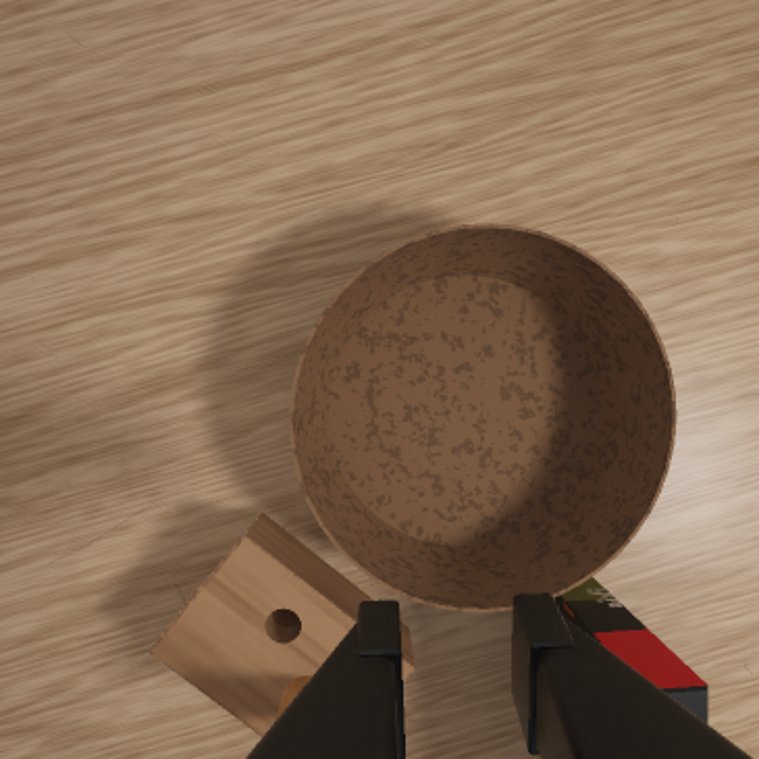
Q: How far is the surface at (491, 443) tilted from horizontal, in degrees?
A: 0°
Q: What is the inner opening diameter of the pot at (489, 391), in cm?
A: 10.5 cm
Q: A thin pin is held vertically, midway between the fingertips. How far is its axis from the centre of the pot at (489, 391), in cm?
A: 3.7 cm
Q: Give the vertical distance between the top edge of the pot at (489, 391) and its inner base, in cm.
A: 4.2 cm
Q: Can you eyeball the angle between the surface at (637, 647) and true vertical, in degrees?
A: 0°
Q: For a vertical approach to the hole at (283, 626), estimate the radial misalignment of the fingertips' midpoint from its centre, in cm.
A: 4.9 cm
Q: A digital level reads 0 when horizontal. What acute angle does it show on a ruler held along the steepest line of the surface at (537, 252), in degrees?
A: 83°
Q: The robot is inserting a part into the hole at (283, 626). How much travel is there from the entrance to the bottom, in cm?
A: 1.4 cm
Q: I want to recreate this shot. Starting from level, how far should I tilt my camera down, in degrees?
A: 89°
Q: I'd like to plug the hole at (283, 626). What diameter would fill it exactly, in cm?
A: 1.1 cm
